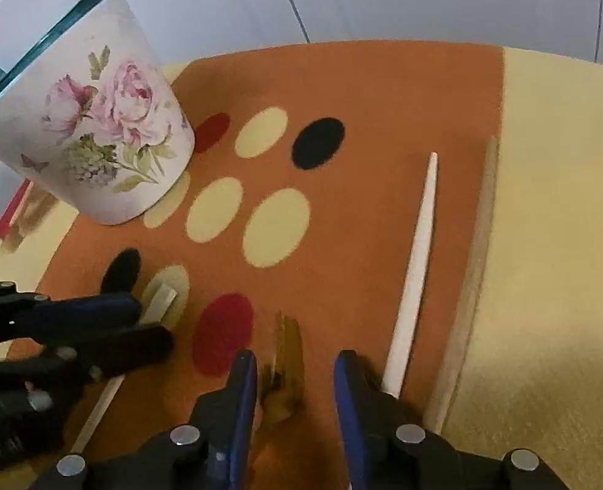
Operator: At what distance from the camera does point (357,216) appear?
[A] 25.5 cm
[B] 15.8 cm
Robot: B
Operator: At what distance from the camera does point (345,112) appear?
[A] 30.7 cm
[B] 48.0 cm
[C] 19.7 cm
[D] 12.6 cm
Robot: C
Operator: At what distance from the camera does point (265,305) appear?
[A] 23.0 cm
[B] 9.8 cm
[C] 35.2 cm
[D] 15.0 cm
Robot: D
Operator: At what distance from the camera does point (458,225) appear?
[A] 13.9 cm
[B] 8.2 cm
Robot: A
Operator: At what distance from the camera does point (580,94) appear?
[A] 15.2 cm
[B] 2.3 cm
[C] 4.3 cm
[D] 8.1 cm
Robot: A
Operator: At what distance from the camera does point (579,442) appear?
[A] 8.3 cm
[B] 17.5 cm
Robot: A
